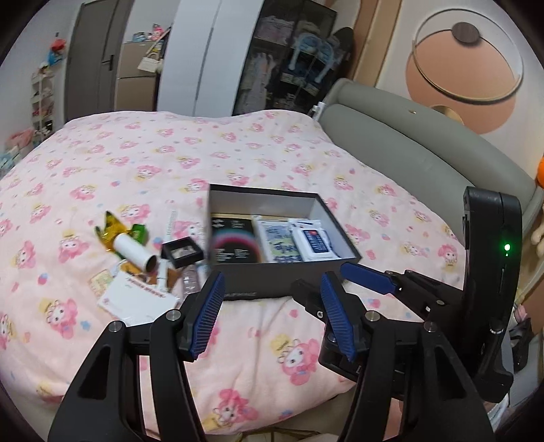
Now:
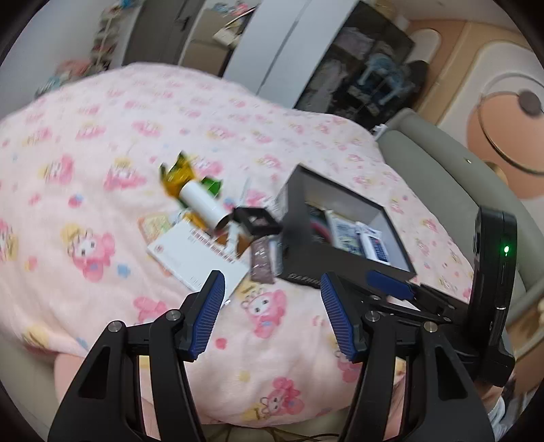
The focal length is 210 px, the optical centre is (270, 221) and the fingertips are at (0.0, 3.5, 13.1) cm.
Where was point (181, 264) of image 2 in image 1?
[123, 309]
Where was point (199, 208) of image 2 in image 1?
[130, 257]
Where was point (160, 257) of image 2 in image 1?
[108, 307]
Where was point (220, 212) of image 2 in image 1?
[147, 255]
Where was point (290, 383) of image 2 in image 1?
[236, 393]
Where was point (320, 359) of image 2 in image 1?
[262, 368]
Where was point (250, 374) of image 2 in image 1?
[197, 389]
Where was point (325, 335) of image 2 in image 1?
[264, 344]
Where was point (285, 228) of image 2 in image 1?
[206, 252]
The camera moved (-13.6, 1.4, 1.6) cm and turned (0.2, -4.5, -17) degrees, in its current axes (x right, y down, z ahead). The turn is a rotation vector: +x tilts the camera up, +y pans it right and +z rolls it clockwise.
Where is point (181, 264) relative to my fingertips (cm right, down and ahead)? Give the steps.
Same point in image 1: (123, 309)
Lens distortion: too large to triangulate
Depth by eye ≈ 27.7 cm
Right of the camera ≈ -12.7 cm
Down from the camera ≈ 6.1 cm
From the fingertips = (right, down, depth) - fingertips = (-12.7, 6.1, 27.7) - (0.0, 3.5, 13.1) = (-12.7, 2.6, 14.6) cm
Would closing now pinch that exact spot? no
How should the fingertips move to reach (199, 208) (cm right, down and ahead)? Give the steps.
Same point in image 1: (130, 257)
Lens distortion: too large to triangulate
Depth by eye ≈ 34.6 cm
Right of the camera ≈ -12.2 cm
Down from the camera ≈ -2.4 cm
From the fingertips = (right, down, depth) - fingertips = (-12.2, -2.4, 34.6) - (0.0, 3.5, 13.1) = (-12.2, -5.9, 21.5) cm
Would closing now pinch that exact spot? no
